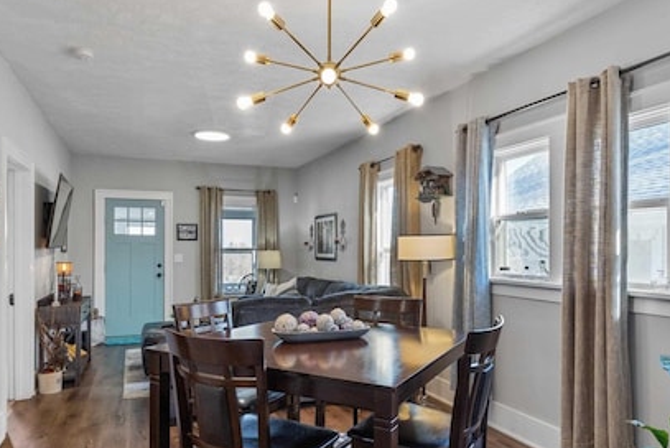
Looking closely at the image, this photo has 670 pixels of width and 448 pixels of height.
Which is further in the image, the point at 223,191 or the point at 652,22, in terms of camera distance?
the point at 223,191

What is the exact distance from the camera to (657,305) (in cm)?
249

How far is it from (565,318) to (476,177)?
4.04ft

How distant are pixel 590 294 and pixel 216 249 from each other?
548cm

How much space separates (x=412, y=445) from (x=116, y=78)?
11.3 feet

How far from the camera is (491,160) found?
11.9 feet

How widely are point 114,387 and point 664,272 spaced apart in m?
4.39

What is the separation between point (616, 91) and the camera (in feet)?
8.69

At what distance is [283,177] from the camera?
785 cm

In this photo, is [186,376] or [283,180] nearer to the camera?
[186,376]

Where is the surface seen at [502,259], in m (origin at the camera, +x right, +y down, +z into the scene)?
(1.25, 0.27, 3.69)

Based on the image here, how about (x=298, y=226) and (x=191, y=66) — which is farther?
(x=298, y=226)

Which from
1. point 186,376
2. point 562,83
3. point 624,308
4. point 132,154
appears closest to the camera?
point 186,376

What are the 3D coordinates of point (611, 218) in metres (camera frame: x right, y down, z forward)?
(1.45, -0.02, 2.63)

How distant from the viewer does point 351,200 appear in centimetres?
602

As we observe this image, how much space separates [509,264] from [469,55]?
1509 mm

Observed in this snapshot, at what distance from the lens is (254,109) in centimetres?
467

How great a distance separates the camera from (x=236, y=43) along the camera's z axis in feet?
10.5

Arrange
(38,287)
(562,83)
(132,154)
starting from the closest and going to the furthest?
(562,83) < (38,287) < (132,154)

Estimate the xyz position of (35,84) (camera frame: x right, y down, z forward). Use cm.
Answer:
(-241, -111, 390)

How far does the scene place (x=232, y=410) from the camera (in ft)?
4.93

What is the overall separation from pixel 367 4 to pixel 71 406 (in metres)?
3.76

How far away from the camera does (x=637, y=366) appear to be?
2.57 m
